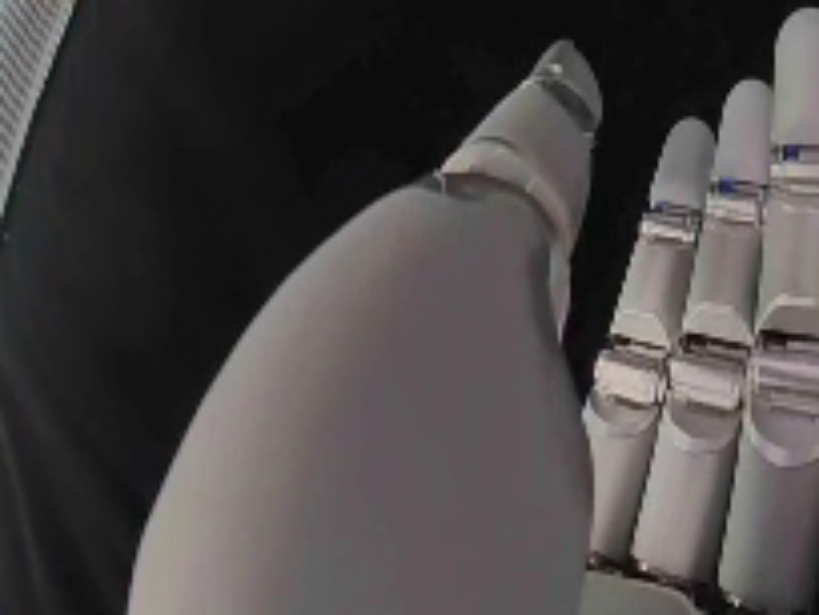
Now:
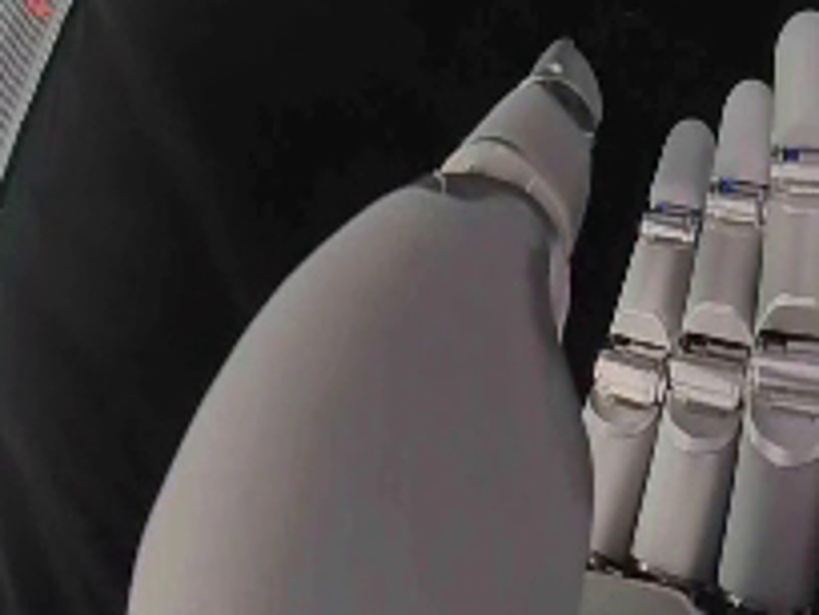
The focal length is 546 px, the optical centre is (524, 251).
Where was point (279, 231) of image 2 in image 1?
[301, 195]
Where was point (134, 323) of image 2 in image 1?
[156, 291]
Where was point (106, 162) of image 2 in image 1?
[124, 134]
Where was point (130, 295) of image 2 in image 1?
[151, 263]
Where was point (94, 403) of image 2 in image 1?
[116, 372]
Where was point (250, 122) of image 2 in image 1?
[271, 90]
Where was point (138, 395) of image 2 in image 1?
[161, 362]
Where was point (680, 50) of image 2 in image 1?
[695, 15]
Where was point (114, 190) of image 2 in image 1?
[133, 161]
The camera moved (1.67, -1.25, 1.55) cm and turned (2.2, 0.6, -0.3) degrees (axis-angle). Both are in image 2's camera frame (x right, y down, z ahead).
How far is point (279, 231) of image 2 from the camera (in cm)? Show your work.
Match in image 1: (301, 195)
Lens distortion: too large to triangulate
Depth by eye ≈ 66.1 cm
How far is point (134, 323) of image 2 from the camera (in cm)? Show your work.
Match in image 1: (156, 291)
Lens distortion: too large to triangulate
Depth by eye ≈ 67.9 cm
